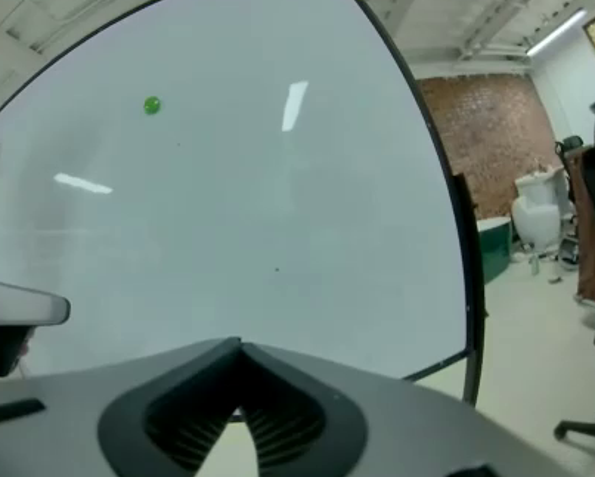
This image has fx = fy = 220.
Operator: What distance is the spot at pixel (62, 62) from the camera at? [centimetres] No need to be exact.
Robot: Around 25 cm.
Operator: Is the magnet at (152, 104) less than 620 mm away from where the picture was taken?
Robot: Yes.
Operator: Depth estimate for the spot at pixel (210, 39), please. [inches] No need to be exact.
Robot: I'd estimate 12 in.
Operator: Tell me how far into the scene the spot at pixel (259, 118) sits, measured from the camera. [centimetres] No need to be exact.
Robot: 32 cm or so.
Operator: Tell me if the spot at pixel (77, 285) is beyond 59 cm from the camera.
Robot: No.
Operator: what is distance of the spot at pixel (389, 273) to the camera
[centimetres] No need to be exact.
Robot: It's roughly 36 cm from the lens.
